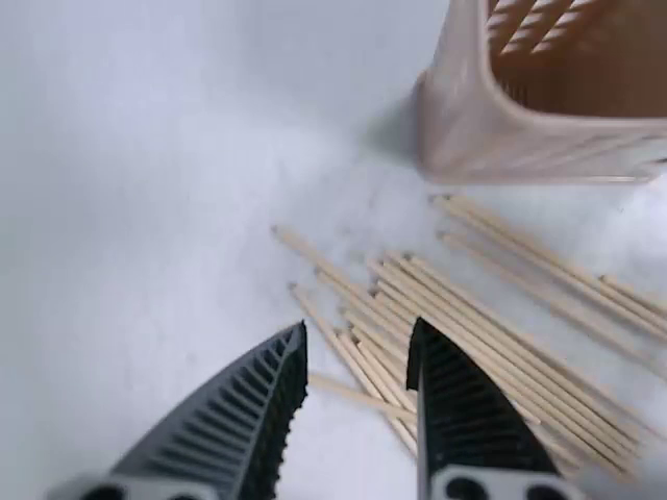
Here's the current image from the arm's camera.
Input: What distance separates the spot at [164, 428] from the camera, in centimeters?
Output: 9.2 cm
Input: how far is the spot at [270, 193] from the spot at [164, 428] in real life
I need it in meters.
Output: 0.179 m
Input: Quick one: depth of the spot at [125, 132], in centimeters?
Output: 25.8 cm
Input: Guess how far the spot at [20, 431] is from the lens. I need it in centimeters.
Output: 28.2 cm
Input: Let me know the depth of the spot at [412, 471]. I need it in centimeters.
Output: 27.7 cm
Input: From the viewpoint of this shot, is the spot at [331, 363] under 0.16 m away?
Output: no
